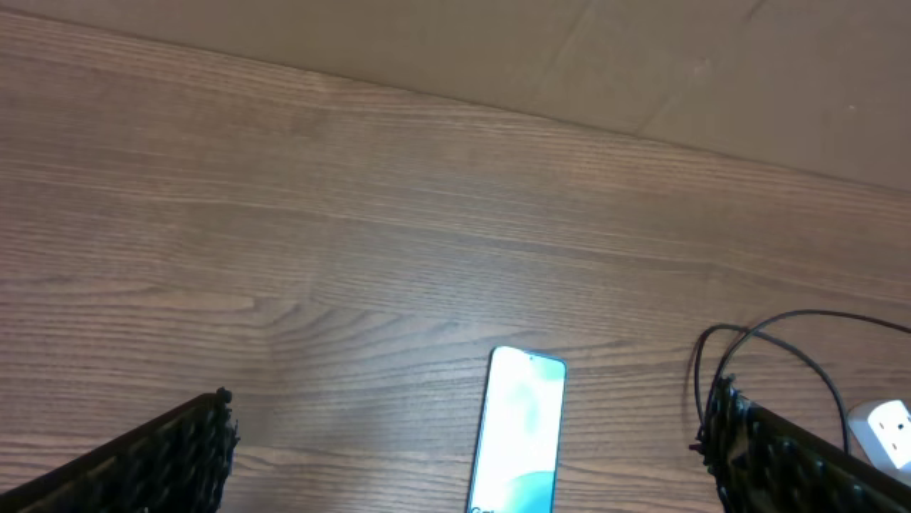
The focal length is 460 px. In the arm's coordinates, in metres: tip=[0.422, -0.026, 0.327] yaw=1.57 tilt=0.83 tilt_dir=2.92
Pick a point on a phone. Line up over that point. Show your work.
Phone: pixel (514, 478)
Going straight down, the gripper lands at: (361, 423)
Offset right in the picture ≈ 0.136 m
Offset up in the picture ≈ -0.044 m
Picture right, in the arm's axes = (cos(yaw), sin(yaw)) = (cos(1.57), sin(1.57)) = (0.001, 1.000)
Picture up, in the arm's axes = (-sin(yaw), cos(yaw)) = (-1.000, 0.001)
Move = offset right × picture right + offset up × picture up = 0.136 × (0.001, 1.000) + (-0.044) × (-1.000, 0.001) = (0.044, 0.136) m
Goal = tip + move = (0.422, -0.026) + (0.044, 0.136) = (0.466, 0.110) m
Length of the move = √(0.044² + 0.136²) = 0.143 m
Lined up to begin with (within 0.02 m)? 0.143 ≥ 0.02, so no
